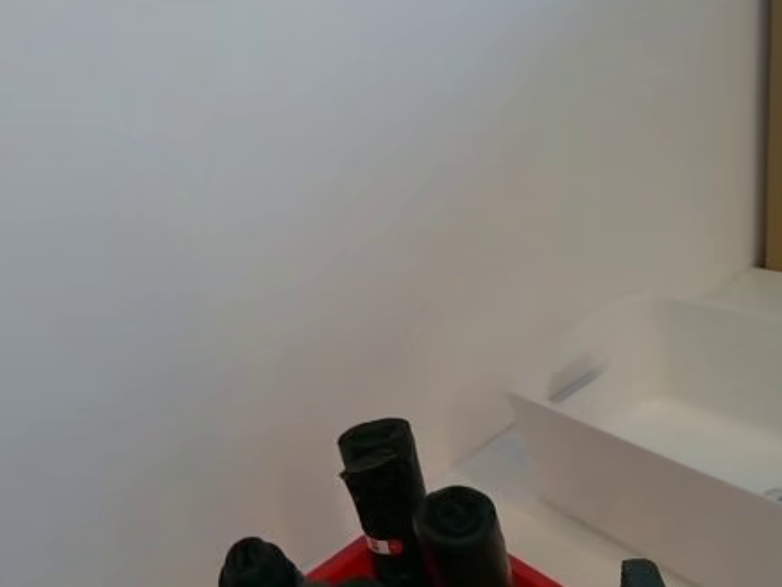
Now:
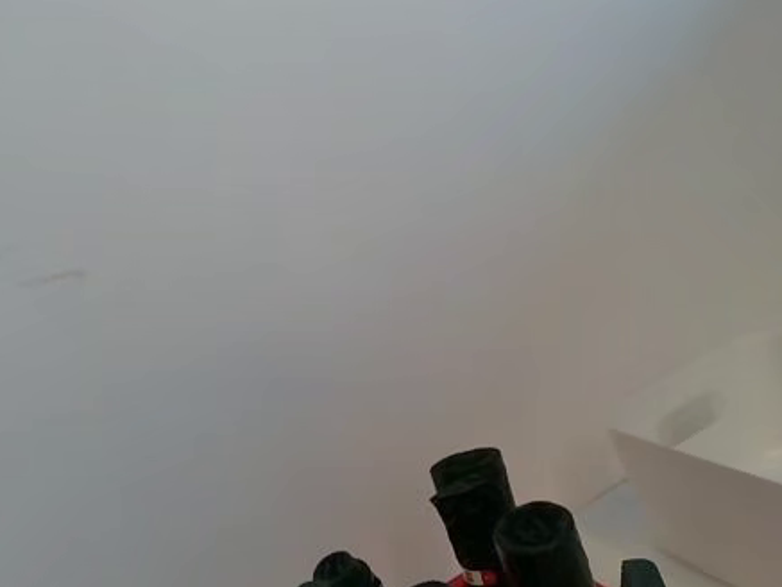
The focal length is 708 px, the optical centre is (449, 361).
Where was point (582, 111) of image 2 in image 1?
[492, 54]
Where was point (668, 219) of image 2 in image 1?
[565, 171]
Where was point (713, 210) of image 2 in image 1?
[606, 164]
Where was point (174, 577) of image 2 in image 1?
[47, 551]
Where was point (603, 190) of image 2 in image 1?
[507, 139]
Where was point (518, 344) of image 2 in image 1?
[415, 297]
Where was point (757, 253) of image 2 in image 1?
[642, 208]
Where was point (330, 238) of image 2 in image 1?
[223, 182]
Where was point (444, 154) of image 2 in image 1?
[350, 92]
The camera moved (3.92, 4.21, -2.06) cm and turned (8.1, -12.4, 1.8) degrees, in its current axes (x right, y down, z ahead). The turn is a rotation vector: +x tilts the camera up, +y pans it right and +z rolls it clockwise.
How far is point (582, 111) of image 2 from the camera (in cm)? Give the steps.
Match in image 1: (492, 54)
Lens distortion: small
With the camera's turn undone = (492, 54) rotated by (-8.1, 12.4, -1.8) degrees = (636, 155)
Disparity in x = 636 - 582 = 54 px
Pixels from centre = 636 - 449 = 187 px
Depth = (focal length * move right - pixels from centre * move ahead) / disparity = (708 * 3.92 - 187 * (-2.06)) / 54 = (2775.36 - (-385.22)) / 54 = 3160.58 / 54 = 58.5 cm
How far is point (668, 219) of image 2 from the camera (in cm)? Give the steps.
Match in image 1: (565, 171)
Lens distortion: small
With the camera's turn undone = (565, 171) rotated by (-8.1, 12.4, -1.8) degrees = (720, 261)
Disparity in x = 720 - 668 = 52 px
Pixels from centre = 720 - 449 = 271 px
Depth = (focal length * move right - pixels from centre * move ahead) / disparity = (708 * 3.92 - 271 * (-2.06)) / 52 = (2775.36 - (-558.26)) / 52 = 3333.62 / 52 = 64.1 cm
